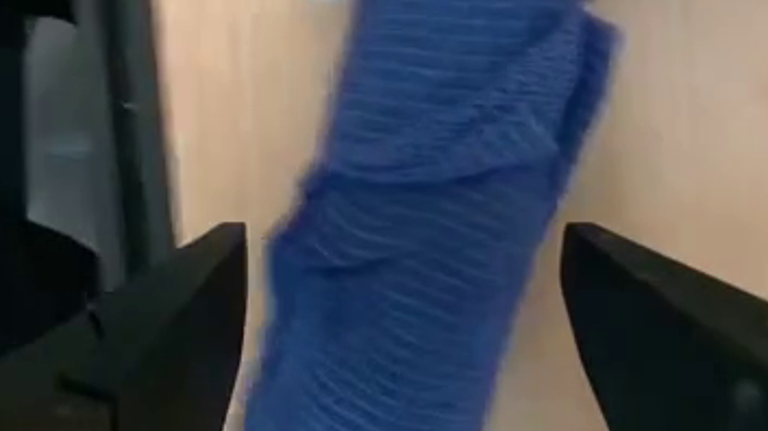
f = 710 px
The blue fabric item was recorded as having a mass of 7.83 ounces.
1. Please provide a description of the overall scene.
A length of blue, ribbed fabric lies across a pale, wood-like surface. Two dark gripper fingers extend into view from the lower left and lower right. Dark and grey objects are visible along the left edge, and the image is somewhat blurry.
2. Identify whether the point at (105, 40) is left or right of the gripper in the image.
Left!
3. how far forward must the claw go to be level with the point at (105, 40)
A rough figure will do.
6 centimeters ahead.
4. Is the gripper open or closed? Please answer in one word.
Open
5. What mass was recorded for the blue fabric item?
7.83 ounces
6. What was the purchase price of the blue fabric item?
The photo does not show this.
